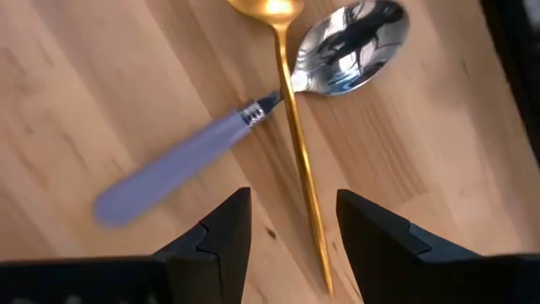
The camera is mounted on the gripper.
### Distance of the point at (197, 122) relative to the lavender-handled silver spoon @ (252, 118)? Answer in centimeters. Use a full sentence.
The 3D distance between the lavender-handled silver spoon @ (252, 118) and the point at (197, 122) comes to 2.7 cm.

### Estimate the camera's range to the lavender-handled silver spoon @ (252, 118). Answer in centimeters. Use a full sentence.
The image puts the lavender-handled silver spoon @ (252, 118) at a depth of 12.6 cm.

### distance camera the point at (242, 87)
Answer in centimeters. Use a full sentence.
The range from the camera to the point at (242, 87) is 13.0 cm.

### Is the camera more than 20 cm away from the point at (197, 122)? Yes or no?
No.

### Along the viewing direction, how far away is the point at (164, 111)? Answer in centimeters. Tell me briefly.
The depth of the point at (164, 111) is 12.8 cm.

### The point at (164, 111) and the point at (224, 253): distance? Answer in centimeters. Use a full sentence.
The 3D distance between the point at (164, 111) and the point at (224, 253) comes to 8.8 cm.

